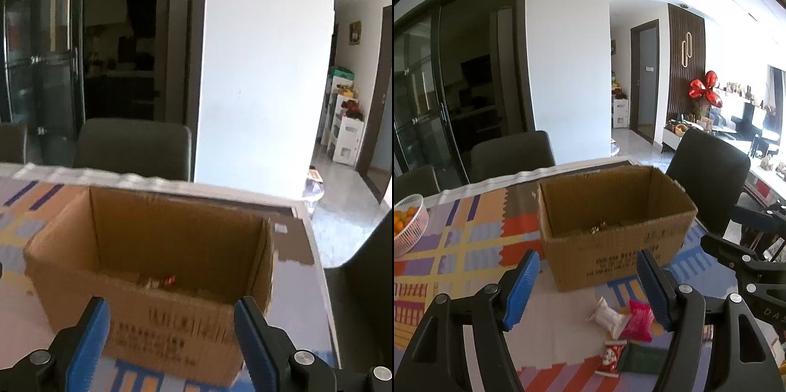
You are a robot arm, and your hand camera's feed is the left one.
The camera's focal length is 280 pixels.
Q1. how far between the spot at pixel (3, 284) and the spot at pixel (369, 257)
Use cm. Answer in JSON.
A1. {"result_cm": 85.9}

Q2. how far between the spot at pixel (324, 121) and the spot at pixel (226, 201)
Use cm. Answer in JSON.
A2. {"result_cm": 375.1}

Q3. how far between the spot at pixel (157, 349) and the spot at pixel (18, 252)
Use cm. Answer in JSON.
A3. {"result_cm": 34.3}

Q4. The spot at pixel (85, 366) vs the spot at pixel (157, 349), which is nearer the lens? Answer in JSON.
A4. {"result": "spot at pixel (85, 366)"}

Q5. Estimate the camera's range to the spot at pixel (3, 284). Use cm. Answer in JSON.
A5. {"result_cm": 36.5}

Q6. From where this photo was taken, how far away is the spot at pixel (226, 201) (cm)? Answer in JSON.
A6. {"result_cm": 65.5}

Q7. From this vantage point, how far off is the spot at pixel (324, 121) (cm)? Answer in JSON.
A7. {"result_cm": 375.0}

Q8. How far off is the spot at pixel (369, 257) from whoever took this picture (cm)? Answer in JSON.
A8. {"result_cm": 67.9}

